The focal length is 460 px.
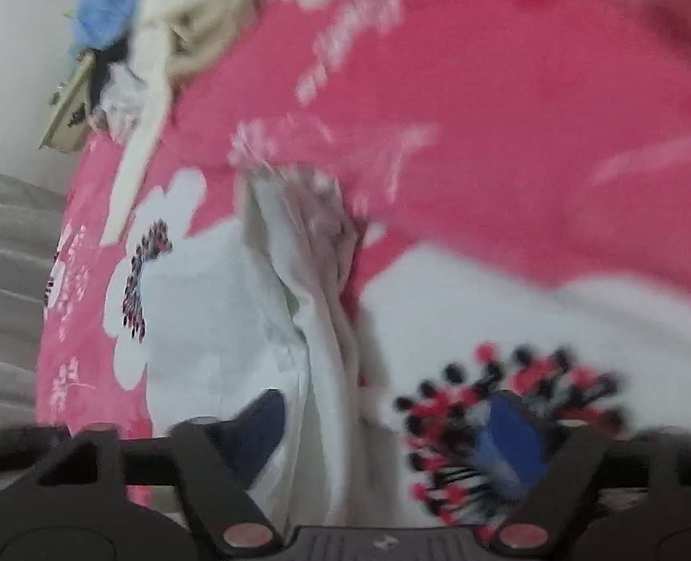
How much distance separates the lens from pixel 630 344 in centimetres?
15.3

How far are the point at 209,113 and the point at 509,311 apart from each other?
17.43 inches

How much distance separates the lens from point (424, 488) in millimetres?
205

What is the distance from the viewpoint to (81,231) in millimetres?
818

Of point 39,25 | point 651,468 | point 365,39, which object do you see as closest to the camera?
point 651,468

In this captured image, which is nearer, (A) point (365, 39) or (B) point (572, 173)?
(B) point (572, 173)

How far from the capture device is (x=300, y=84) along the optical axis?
1.249ft

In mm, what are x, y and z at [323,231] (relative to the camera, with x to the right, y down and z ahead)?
(-13, -28, 270)

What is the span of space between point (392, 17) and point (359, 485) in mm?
323

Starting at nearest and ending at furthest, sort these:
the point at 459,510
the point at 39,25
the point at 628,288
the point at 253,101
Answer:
the point at 628,288 → the point at 459,510 → the point at 253,101 → the point at 39,25

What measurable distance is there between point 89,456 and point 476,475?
6.50 inches

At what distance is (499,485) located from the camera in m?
0.181

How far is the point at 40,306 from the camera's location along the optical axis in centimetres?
150.7

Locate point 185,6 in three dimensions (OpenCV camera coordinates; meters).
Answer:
(-0.227, -0.373, 0.535)

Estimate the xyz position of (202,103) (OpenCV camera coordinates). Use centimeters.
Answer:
(-18.2, -22.1, 53.8)

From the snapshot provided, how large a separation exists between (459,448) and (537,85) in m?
0.184

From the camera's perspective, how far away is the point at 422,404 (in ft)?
0.715

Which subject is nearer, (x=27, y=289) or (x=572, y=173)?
(x=572, y=173)

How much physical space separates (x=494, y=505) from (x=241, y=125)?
39.3cm

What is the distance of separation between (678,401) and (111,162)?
926mm

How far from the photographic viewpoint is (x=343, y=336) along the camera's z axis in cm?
25.1

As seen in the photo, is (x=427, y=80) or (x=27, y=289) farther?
(x=27, y=289)

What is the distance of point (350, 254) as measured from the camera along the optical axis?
27.1 cm
